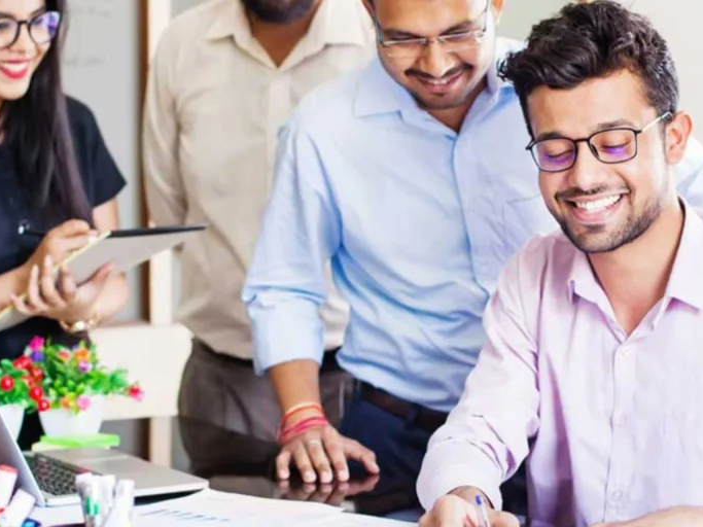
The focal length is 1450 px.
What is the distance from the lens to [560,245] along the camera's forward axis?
7.23 ft

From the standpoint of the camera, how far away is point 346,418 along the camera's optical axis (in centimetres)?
266

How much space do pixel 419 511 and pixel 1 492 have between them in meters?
0.68

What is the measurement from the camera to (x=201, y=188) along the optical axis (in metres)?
3.58

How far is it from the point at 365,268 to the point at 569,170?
70 cm

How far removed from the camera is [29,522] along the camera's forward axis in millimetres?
1611

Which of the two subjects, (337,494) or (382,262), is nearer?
(337,494)

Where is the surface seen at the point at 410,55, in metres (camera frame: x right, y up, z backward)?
(0.10, 0.34, -2.40)

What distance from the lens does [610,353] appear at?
2074 millimetres

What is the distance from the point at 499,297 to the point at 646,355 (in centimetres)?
27

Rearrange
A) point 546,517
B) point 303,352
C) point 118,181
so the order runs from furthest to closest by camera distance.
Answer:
point 118,181
point 303,352
point 546,517

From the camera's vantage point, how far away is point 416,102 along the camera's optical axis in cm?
257

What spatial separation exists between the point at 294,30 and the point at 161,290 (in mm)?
1451

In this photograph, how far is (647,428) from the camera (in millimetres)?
2035

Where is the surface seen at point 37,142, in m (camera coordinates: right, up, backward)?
(-0.61, 0.24, -2.80)

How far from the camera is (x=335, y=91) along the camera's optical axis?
2.66m

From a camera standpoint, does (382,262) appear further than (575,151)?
Yes

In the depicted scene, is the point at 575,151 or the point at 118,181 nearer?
the point at 575,151

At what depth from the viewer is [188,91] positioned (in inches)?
142

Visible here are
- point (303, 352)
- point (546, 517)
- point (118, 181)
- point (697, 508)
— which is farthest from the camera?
point (118, 181)

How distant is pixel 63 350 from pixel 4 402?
13 cm

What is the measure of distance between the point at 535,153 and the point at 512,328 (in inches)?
11.2

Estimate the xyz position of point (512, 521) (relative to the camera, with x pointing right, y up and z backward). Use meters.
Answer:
(0.20, -0.33, -1.85)
